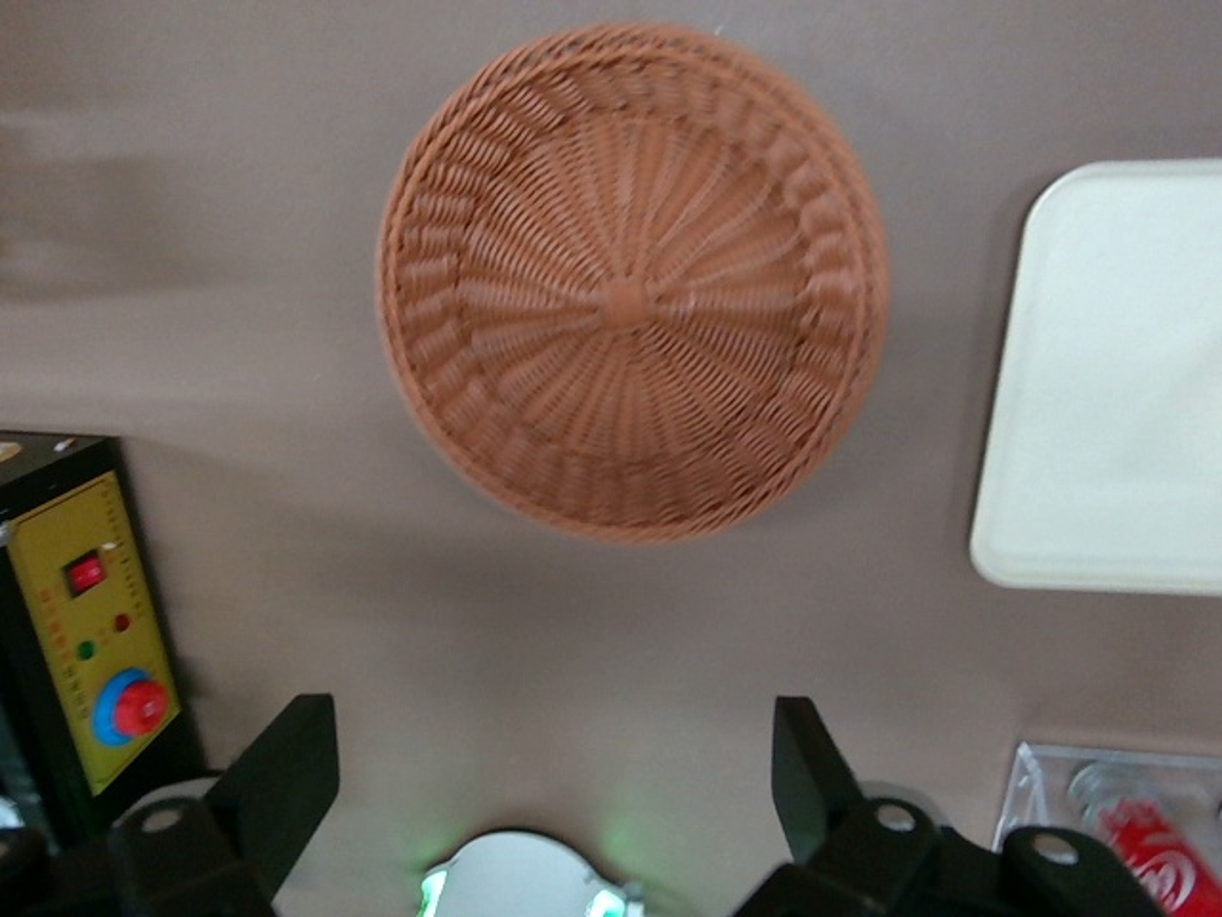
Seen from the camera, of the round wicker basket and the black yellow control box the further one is the black yellow control box.
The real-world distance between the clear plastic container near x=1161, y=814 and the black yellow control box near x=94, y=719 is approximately 768 millimeters.
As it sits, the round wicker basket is 60 millimeters tall.
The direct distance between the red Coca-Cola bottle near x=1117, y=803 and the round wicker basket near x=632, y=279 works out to 499 millimeters.
